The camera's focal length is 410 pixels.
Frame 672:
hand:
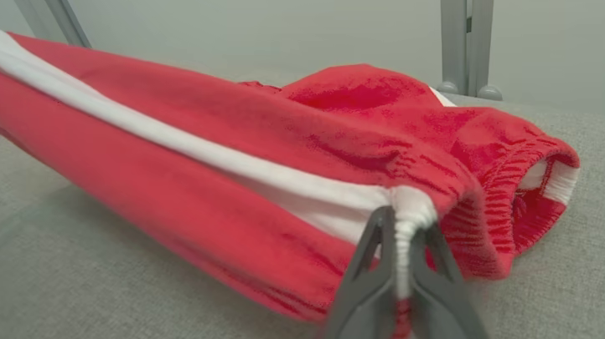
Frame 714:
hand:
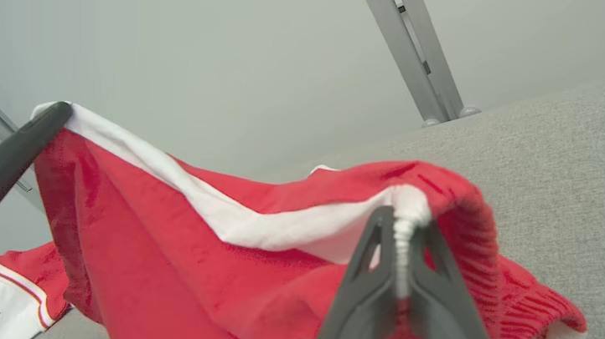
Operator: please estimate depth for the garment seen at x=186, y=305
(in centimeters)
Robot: about 21.3 cm
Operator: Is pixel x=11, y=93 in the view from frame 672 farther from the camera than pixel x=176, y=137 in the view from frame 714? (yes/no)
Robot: no
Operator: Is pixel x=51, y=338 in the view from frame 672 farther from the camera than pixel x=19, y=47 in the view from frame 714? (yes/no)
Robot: no
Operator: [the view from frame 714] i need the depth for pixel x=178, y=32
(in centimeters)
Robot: about 81.1 cm
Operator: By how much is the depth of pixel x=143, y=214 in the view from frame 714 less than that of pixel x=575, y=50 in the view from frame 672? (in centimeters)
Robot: 26.7 cm
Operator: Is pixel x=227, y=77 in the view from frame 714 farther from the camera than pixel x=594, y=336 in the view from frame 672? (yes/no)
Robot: yes
